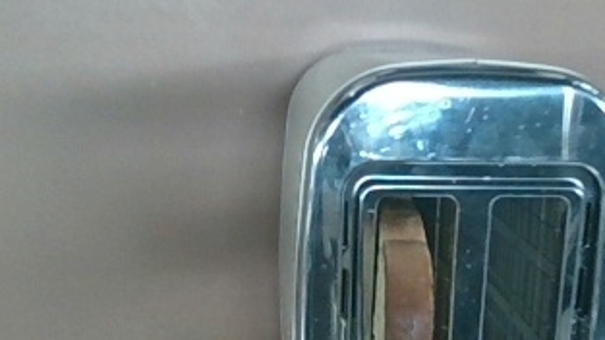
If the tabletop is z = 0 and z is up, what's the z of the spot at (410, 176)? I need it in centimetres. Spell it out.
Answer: eighteen centimetres
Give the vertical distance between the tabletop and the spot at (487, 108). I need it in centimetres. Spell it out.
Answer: eighteen centimetres
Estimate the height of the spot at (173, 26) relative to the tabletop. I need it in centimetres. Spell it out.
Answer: zero centimetres
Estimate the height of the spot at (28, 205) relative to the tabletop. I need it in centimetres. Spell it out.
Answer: zero centimetres
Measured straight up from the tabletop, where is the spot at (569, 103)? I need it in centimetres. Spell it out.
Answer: eighteen centimetres
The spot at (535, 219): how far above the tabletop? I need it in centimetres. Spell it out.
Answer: fifteen centimetres
